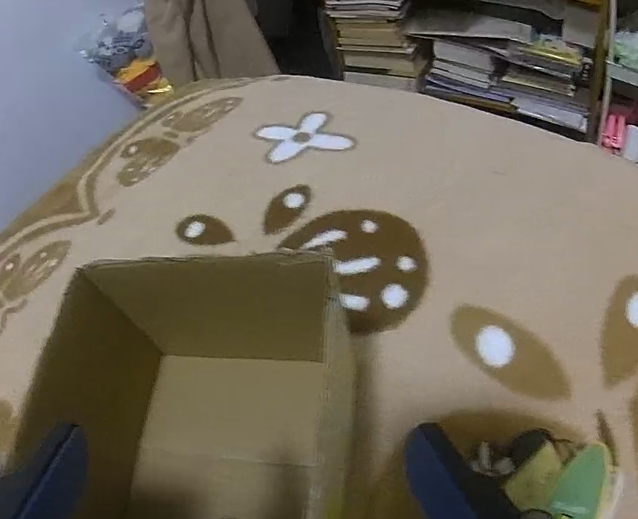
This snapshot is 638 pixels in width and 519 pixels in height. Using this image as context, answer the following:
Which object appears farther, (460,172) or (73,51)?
(73,51)

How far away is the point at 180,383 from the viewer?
28.8cm

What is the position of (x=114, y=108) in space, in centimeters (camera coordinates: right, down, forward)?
(-59.5, -46.8, 123.1)

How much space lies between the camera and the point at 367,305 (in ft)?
1.008

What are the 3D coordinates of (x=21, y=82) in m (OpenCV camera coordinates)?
(-0.769, -0.505, 0.978)

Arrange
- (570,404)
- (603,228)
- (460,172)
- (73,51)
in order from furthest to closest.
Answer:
(73,51) → (460,172) → (603,228) → (570,404)

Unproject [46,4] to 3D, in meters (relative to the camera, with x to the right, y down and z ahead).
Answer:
(-0.697, -0.723, 0.945)

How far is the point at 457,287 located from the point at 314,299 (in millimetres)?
129

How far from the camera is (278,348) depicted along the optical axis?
273 mm

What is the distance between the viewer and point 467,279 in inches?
12.21

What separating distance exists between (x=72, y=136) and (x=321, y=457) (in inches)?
51.37

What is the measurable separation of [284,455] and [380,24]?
1.032 meters

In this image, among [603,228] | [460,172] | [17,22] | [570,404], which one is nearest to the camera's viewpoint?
[570,404]

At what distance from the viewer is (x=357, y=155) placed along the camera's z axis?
0.418 metres

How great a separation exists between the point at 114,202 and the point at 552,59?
3.117 feet

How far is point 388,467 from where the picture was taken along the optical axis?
9.39 inches

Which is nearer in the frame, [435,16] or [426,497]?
[426,497]

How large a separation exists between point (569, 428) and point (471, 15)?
3.307ft

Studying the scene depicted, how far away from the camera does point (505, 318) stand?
286 millimetres

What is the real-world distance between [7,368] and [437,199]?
15.53 inches

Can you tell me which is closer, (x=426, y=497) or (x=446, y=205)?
(x=426, y=497)

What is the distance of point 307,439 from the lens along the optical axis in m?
0.253

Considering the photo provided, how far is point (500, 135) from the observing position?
16.41 inches
